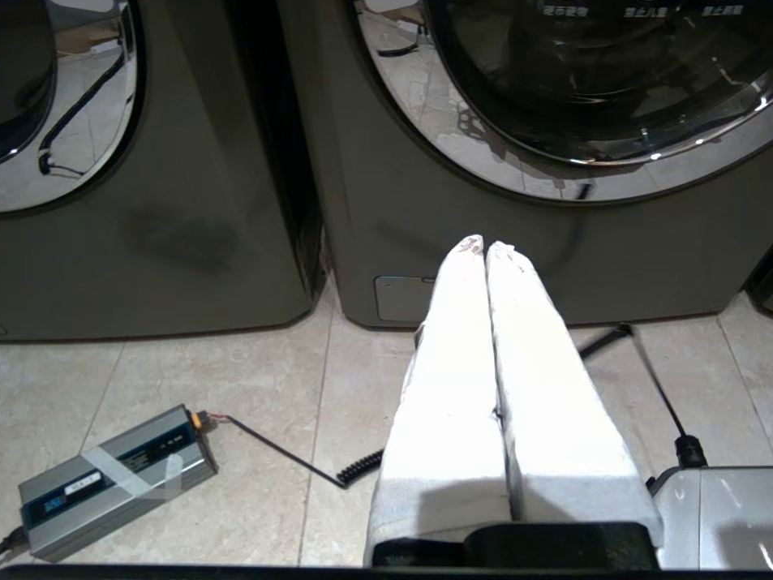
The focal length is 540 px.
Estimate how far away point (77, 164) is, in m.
0.577
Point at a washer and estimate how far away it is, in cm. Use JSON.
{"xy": [120, 220], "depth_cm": 65.5}
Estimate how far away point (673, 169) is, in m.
0.620
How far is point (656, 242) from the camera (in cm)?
73.7
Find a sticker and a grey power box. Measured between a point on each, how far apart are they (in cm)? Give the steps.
Sticker: at (91, 479), depth ~ 67.5 cm
Grey power box: at (134, 471), depth ~ 68.5 cm
Gap in the image plane ~ 5.0 cm
Depth gap = 68.5 - 67.5 = 1.0 cm
Total distance = sqrt(gap in the image plane**2 + depth gap**2) = sqrt(5.0**2 + 1.0**2) = 5.1 cm
